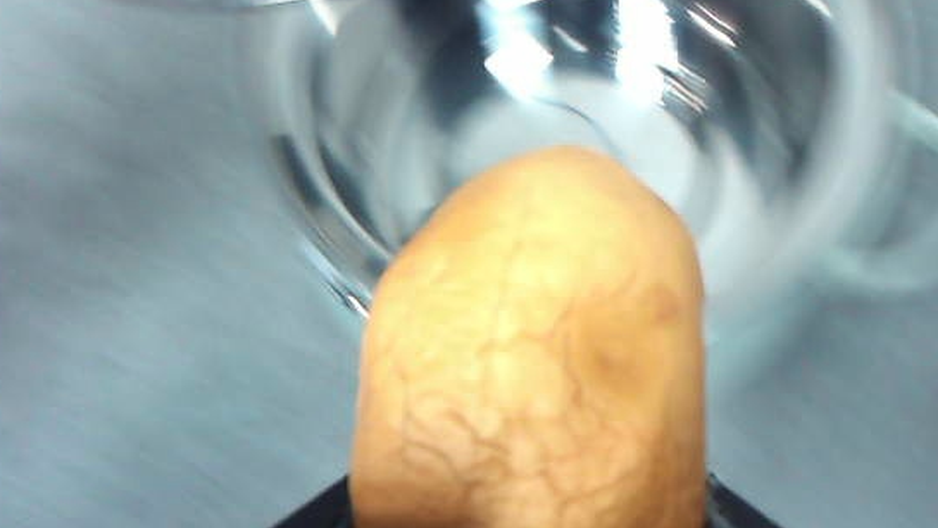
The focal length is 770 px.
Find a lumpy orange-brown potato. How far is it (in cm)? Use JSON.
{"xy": [528, 480], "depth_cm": 8.9}
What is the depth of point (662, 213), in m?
0.109
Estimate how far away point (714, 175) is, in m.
0.369
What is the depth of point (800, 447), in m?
0.374
